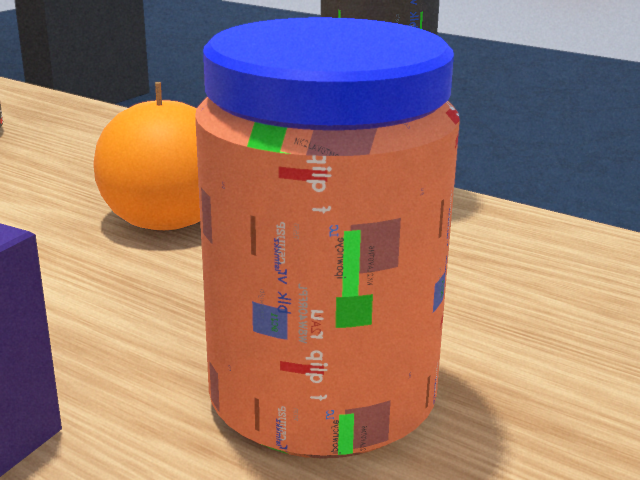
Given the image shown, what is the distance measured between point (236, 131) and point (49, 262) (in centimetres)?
18.4

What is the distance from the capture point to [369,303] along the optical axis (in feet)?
0.790

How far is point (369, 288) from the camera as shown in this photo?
0.239 m

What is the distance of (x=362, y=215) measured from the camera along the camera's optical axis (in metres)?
0.229

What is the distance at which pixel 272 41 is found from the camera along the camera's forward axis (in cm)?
24.5

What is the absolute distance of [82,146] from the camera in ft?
1.700

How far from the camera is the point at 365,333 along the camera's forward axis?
245mm

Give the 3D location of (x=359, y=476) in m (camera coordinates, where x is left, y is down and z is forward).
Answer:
(-0.012, 0.069, 0.261)

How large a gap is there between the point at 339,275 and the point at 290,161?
0.111 ft

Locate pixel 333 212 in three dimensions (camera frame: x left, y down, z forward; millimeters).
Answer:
(-3, -7, 227)

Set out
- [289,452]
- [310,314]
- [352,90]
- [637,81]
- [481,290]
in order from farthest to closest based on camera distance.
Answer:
1. [637,81]
2. [481,290]
3. [289,452]
4. [310,314]
5. [352,90]

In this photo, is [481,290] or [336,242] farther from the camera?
[481,290]

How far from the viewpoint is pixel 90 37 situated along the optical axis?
356.4cm

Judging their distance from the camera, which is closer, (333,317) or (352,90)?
(352,90)

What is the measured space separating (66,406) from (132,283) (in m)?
0.085

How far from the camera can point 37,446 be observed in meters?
0.269

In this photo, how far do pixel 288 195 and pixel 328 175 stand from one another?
12mm
